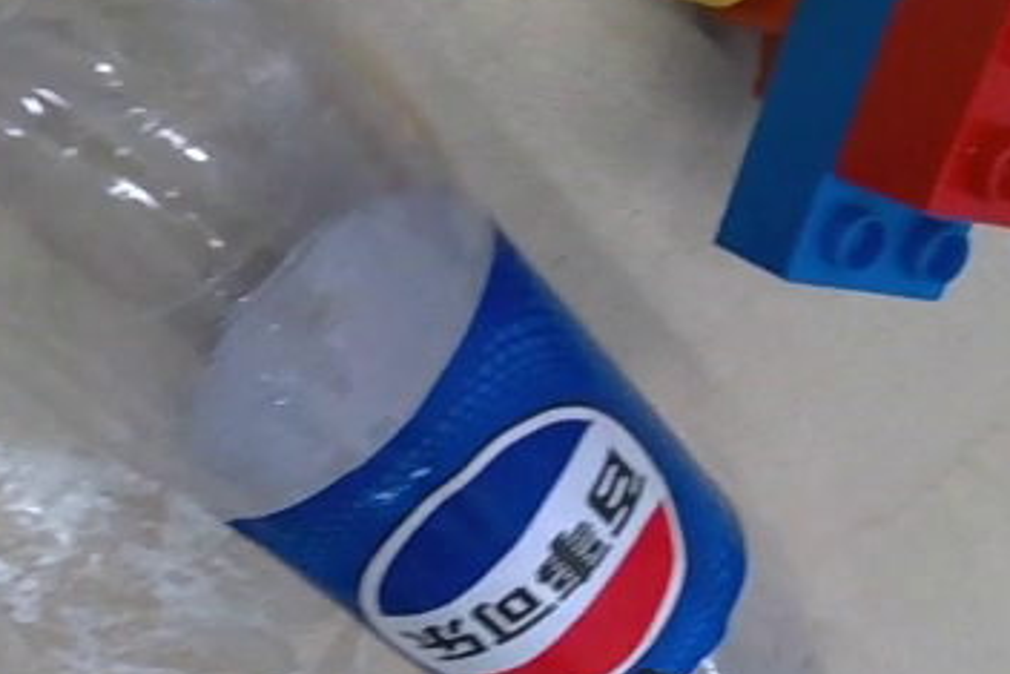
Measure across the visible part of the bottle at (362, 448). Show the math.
Physical size ~ 5.3 cm
Edges: (267, 549), (531, 271)
Size in the image = sqrt((531 - 267)**2 + (549 - 271)**2) = 383 px
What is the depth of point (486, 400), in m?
0.162
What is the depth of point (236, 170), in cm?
19.5
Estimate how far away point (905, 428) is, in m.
0.271
